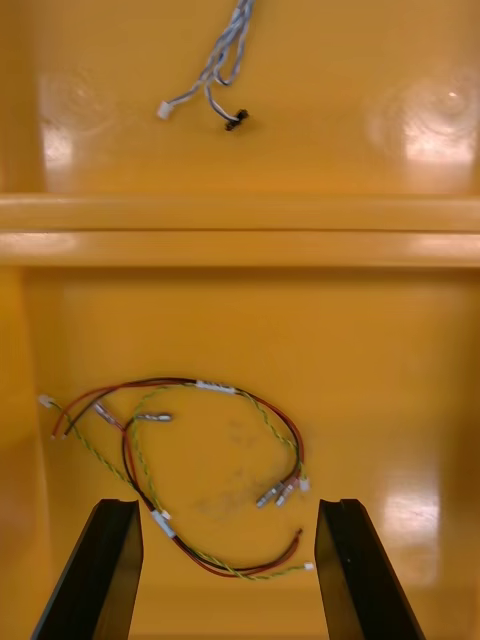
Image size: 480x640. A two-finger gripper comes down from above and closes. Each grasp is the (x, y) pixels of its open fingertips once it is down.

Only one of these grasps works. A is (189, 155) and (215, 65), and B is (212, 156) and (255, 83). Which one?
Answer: B

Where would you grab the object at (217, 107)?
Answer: [[170, 114], [286, 119]]

